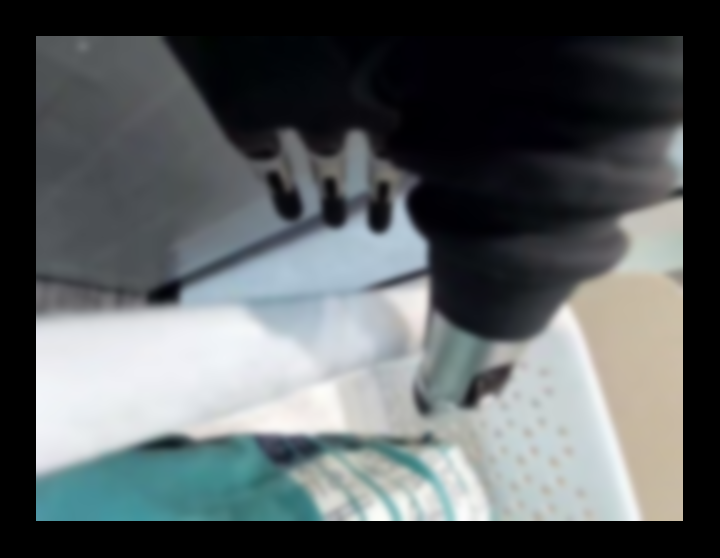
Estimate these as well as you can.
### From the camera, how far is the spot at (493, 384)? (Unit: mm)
86 millimeters

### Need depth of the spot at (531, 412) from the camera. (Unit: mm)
163 millimeters

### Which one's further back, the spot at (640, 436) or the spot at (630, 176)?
the spot at (640, 436)

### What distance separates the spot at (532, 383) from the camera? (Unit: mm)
160 millimeters

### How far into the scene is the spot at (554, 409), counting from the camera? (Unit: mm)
156 millimeters

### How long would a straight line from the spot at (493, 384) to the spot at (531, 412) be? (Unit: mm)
100 millimeters

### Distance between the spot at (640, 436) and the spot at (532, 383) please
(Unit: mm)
78 millimeters

